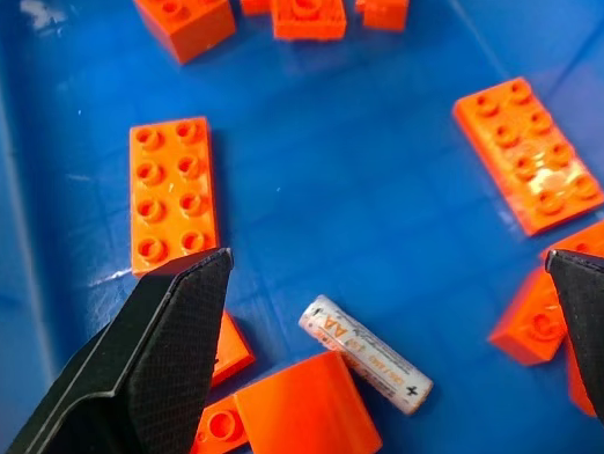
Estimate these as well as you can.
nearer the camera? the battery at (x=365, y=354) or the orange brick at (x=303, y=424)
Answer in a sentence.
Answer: The nearer to the camera, of the battery at (x=365, y=354) and the orange brick at (x=303, y=424), is the orange brick.
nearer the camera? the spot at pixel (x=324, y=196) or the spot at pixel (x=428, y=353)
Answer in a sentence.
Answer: The nearer to the camera, of the spot at pixel (x=324, y=196) and the spot at pixel (x=428, y=353), is the spot at pixel (x=428, y=353).
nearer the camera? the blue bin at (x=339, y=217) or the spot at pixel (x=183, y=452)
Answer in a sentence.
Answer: The nearer to the camera, of the blue bin at (x=339, y=217) and the spot at pixel (x=183, y=452), is the spot at pixel (x=183, y=452).
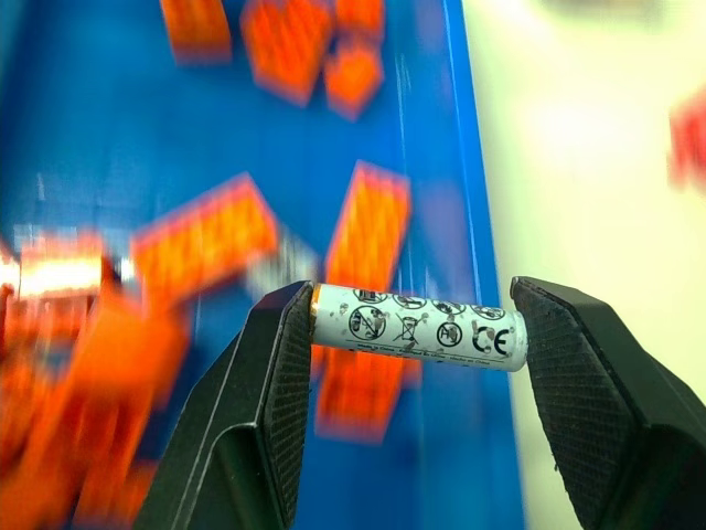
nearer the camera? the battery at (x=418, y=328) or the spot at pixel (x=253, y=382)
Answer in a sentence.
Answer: The nearer to the camera, of the battery at (x=418, y=328) and the spot at pixel (x=253, y=382), is the spot at pixel (x=253, y=382).
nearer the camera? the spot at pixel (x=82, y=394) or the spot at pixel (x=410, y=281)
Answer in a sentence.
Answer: The nearer to the camera, of the spot at pixel (x=82, y=394) and the spot at pixel (x=410, y=281), is the spot at pixel (x=82, y=394).
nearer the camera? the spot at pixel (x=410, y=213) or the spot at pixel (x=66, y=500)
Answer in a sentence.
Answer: The nearer to the camera, of the spot at pixel (x=410, y=213) and the spot at pixel (x=66, y=500), is the spot at pixel (x=66, y=500).
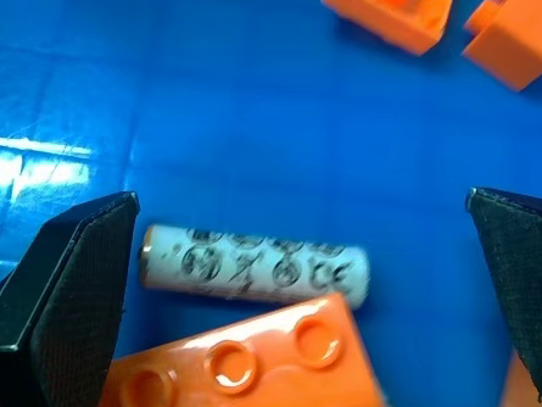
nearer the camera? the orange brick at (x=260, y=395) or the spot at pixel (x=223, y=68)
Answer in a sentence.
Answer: The nearer to the camera, of the orange brick at (x=260, y=395) and the spot at pixel (x=223, y=68), is the orange brick at (x=260, y=395).
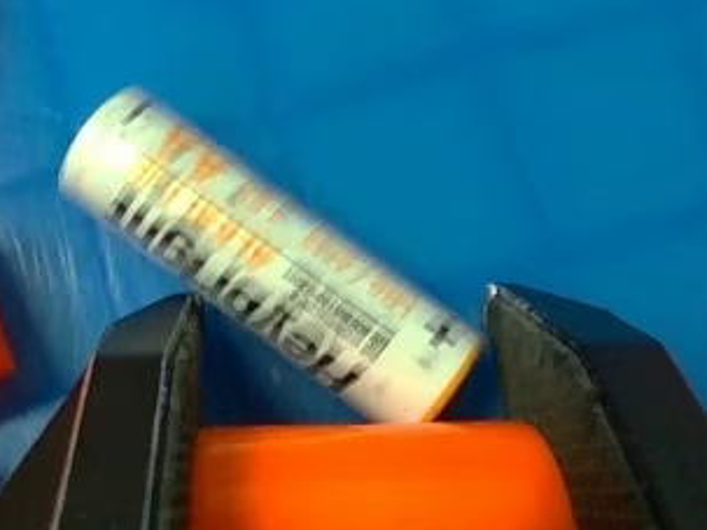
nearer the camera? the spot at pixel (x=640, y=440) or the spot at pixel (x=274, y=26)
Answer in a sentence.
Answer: The nearer to the camera, of the spot at pixel (x=640, y=440) and the spot at pixel (x=274, y=26), is the spot at pixel (x=640, y=440).
